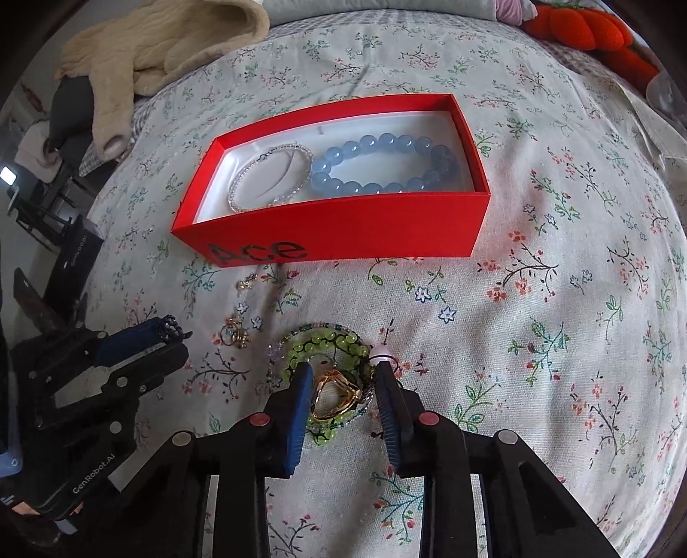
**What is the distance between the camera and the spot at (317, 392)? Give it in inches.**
Looks like 5.3 inches.

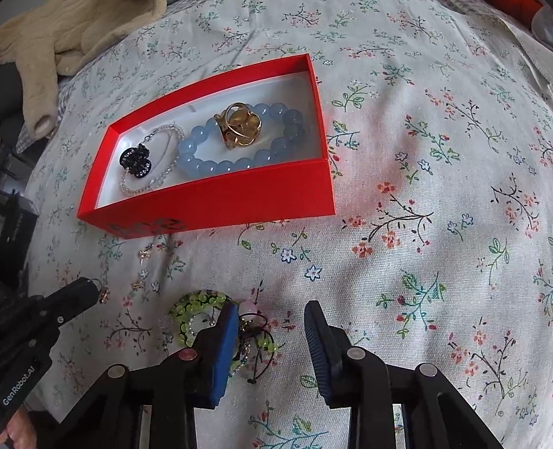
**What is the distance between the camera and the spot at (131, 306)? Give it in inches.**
Looks like 6.5 inches.

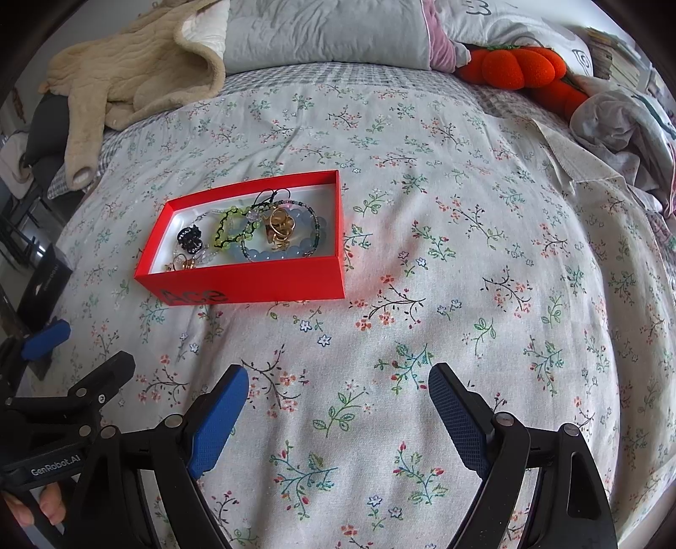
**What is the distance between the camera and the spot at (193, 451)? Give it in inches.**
Looks like 2.2 inches.

